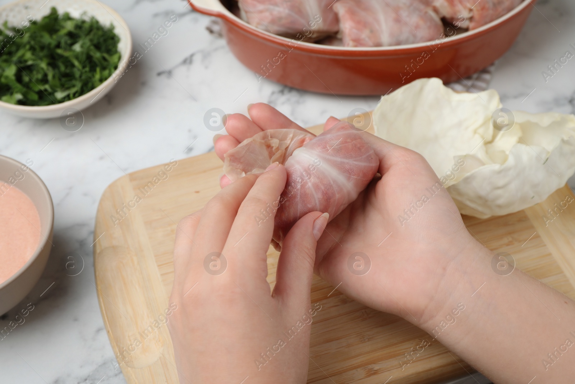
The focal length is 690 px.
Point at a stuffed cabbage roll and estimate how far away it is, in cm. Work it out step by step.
Location: (309, 171)
Edge pixels: (225, 173), (377, 168)
Span in the image = √((377 − 225)² + (173 − 168)²) = 152 px
Real span ≈ 9.5 cm
Distance = focal length × real span / span in the image = 690 × 9.5 / 152 = 43.1 cm
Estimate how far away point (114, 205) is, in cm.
51.3
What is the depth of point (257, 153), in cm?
45.5
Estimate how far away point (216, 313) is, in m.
0.36
